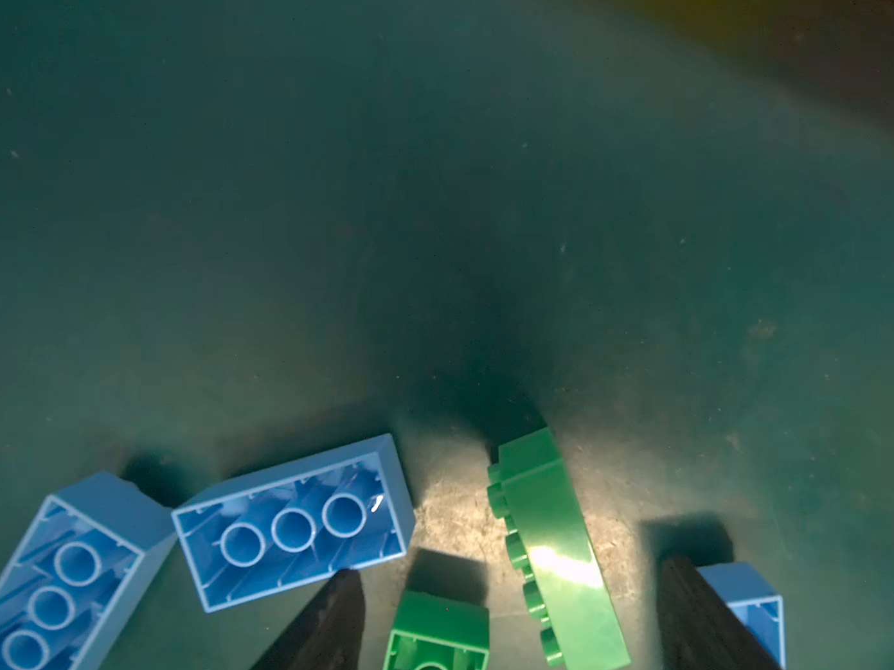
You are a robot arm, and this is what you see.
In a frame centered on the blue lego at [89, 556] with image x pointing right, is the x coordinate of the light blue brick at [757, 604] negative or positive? Positive.
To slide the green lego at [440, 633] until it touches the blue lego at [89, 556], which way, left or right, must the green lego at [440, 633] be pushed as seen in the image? Left.
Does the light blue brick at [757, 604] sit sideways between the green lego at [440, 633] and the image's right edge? Yes.
